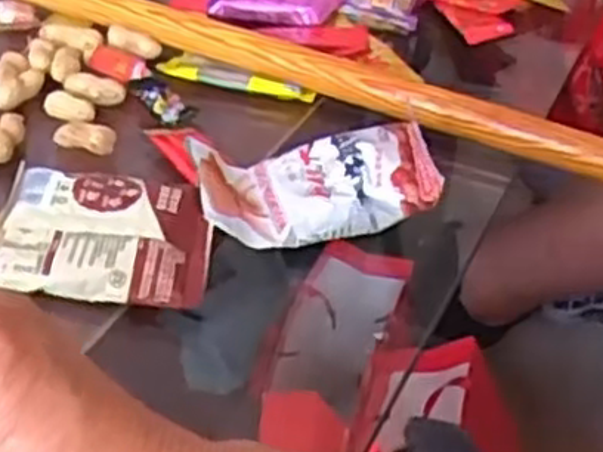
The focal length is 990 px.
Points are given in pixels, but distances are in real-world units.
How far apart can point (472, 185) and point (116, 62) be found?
40.9 centimetres

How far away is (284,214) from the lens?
489 millimetres

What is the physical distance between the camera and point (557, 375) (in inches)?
44.79

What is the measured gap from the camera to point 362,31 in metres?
0.642

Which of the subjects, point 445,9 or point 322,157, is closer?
point 322,157

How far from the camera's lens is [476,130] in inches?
22.30

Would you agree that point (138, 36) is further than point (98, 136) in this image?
Yes

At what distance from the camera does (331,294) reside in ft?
2.695

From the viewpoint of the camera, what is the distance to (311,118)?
1.986 feet

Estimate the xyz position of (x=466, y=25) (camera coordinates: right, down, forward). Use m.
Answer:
(0.113, -0.137, 0.669)

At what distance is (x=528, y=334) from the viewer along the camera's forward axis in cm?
113.2

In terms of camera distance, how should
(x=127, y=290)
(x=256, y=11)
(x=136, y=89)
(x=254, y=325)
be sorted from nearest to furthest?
(x=127, y=290) < (x=136, y=89) < (x=256, y=11) < (x=254, y=325)

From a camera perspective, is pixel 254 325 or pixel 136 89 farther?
pixel 254 325

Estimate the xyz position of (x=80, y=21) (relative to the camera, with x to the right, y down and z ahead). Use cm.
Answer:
(-14.4, -13.4, 64.1)

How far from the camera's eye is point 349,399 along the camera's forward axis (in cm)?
87.4

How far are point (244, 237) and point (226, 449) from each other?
0.200m

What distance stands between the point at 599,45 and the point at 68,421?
0.795 metres

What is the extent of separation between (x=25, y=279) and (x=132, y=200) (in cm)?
6.8

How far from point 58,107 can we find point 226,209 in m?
0.140

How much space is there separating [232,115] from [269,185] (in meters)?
0.105

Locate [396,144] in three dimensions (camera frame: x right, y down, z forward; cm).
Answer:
(4.9, -4.2, 50.9)

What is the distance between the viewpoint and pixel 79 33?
24.05 inches

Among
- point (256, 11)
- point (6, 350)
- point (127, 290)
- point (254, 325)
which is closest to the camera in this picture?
point (6, 350)
